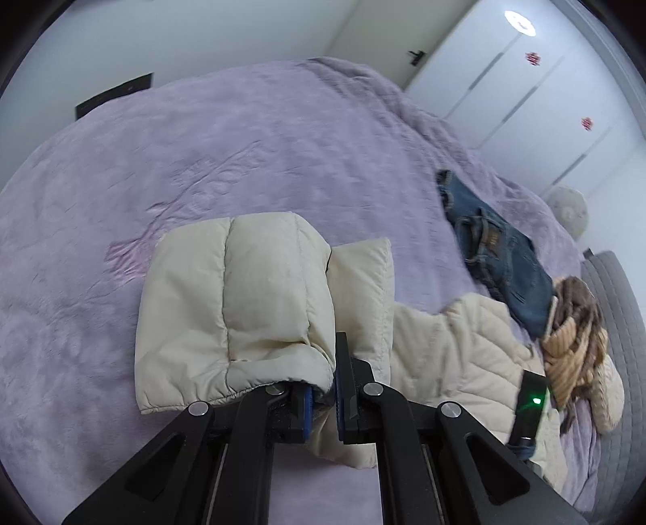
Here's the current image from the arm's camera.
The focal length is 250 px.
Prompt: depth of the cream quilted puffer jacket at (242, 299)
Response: 10.4 cm

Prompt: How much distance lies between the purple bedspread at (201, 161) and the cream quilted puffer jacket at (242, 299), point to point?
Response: 21.2 cm

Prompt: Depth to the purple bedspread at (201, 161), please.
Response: 23.1 cm

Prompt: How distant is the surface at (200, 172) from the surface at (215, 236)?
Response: 15.8 cm

